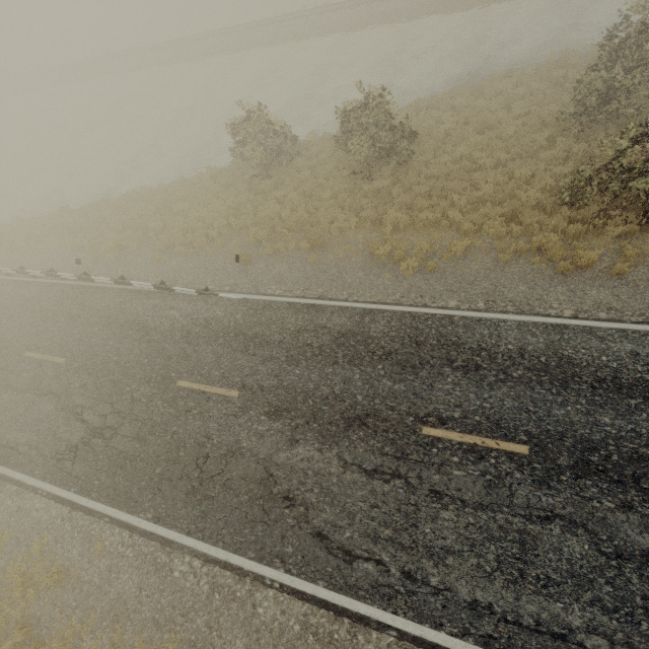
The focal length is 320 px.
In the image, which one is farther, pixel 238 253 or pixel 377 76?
pixel 377 76

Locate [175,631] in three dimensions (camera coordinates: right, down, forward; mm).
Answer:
(-3171, 6547, 6926)

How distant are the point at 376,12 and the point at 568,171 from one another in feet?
81.2

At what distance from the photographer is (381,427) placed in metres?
8.05

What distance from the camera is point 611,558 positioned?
589cm

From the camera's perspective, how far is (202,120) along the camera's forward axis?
23.9m

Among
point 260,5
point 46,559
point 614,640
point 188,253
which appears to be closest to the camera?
point 614,640

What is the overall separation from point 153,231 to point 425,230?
12.4m

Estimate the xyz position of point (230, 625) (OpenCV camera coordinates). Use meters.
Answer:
(-1.96, 6.28, 6.78)

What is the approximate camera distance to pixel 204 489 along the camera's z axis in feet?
27.0

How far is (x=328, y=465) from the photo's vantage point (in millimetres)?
7836

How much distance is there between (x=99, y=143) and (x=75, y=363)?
77.4 ft

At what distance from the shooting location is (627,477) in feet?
21.2

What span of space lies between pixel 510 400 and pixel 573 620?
12.9 ft

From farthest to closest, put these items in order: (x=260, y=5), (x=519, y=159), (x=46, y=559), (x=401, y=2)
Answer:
1. (x=260, y=5)
2. (x=401, y=2)
3. (x=519, y=159)
4. (x=46, y=559)

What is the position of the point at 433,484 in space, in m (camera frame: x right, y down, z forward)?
(2.40, 3.51, 7.14)

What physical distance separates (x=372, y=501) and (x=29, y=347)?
46.2ft

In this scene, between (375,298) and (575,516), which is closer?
(575,516)

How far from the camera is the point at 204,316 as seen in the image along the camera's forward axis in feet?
38.1

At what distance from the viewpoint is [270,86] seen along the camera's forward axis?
80.7ft

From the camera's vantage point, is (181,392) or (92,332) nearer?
(181,392)
